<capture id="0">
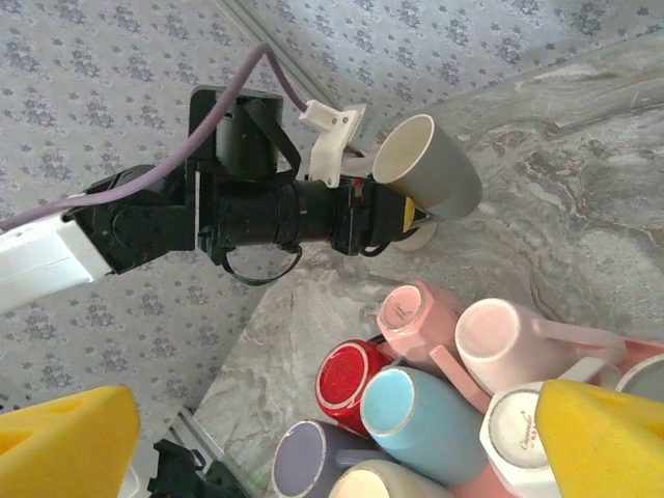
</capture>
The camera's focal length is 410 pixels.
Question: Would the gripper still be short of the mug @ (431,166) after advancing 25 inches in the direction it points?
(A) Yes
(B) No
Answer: B

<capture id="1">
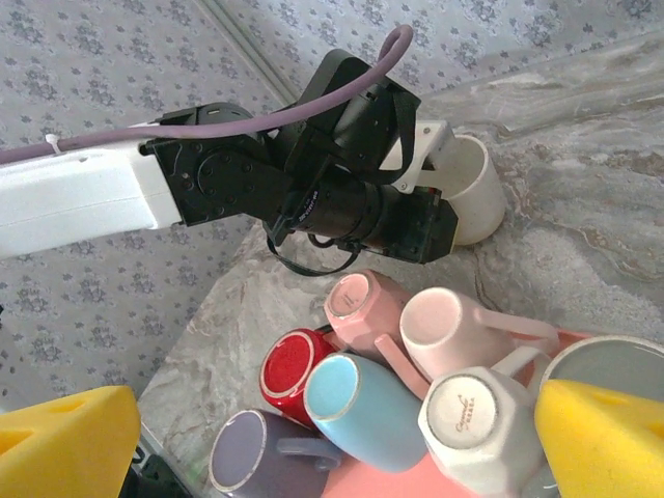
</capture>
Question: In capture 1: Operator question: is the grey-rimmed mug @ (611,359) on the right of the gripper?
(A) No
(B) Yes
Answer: B

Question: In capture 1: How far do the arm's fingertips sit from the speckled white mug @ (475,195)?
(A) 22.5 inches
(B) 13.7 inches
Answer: B

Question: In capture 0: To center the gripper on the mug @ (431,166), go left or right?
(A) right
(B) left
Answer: A

